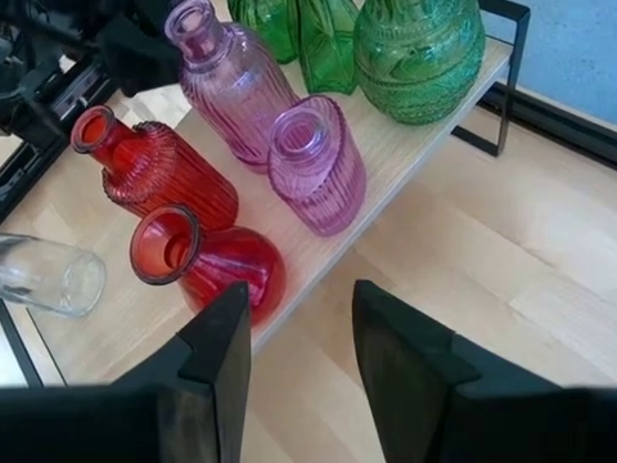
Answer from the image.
Splitting the image with a vertical line between the red vase located at x=158, y=174 and the pink vase located at x=315, y=160, is the pink vase located at x=315, y=160 in the left or right part?
right

Does the red vase located at x=158, y=174 lie within pixel columns 0 to width / 2?
yes

